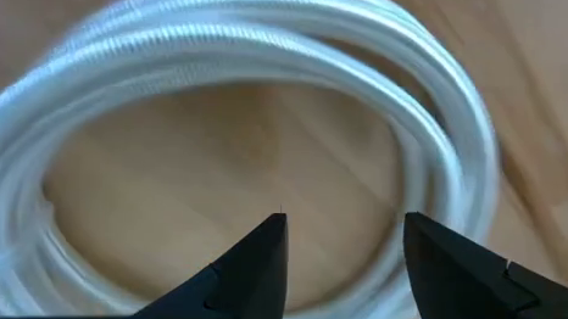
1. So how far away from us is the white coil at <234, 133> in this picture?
about 113mm
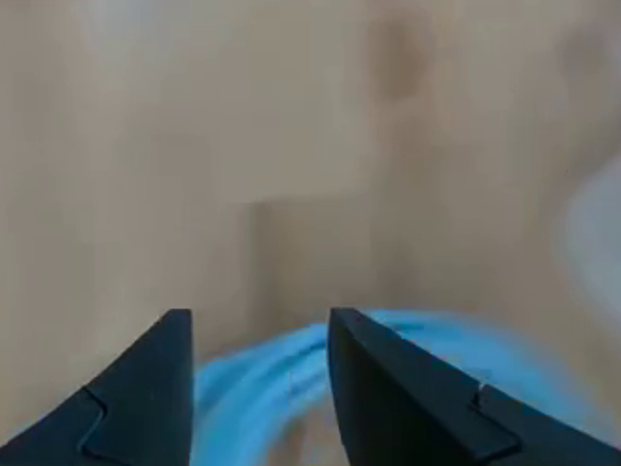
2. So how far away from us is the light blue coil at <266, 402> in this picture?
about 174mm
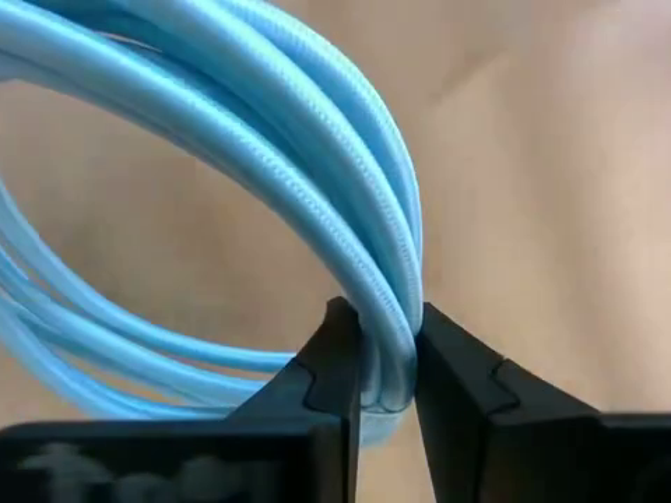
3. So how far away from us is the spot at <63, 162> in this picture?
about 146mm
